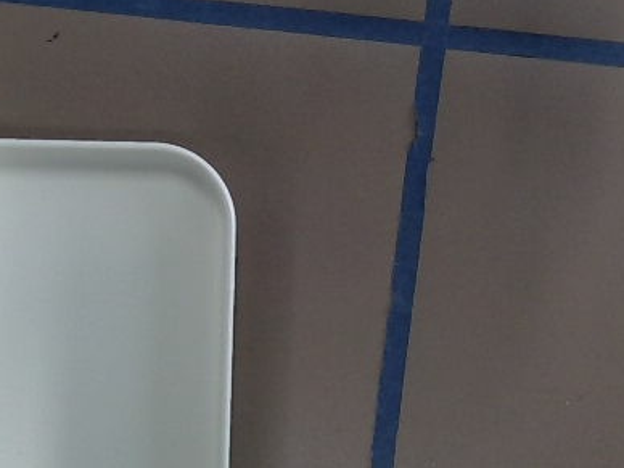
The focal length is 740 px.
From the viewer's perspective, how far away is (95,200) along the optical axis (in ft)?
1.033

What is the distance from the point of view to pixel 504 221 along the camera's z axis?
31.2cm

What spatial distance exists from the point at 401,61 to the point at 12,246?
18.2 cm

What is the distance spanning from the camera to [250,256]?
1.031ft

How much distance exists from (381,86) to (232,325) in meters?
0.119

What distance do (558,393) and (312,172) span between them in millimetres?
139

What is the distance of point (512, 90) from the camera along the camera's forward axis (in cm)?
31.1

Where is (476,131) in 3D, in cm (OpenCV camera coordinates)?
(6.9, -4.3, 31.1)

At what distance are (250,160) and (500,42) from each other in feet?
0.377

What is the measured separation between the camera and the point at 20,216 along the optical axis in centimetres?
31.6

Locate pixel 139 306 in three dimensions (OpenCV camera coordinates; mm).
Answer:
(-73, 31, 315)

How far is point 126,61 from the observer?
0.315 metres

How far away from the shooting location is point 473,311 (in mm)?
313

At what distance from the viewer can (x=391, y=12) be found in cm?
31.2

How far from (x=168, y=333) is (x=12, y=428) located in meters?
0.080

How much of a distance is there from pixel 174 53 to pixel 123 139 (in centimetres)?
4.2

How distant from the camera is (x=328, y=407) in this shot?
0.314 m

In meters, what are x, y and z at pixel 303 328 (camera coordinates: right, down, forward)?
(-0.004, 0.040, 0.314)
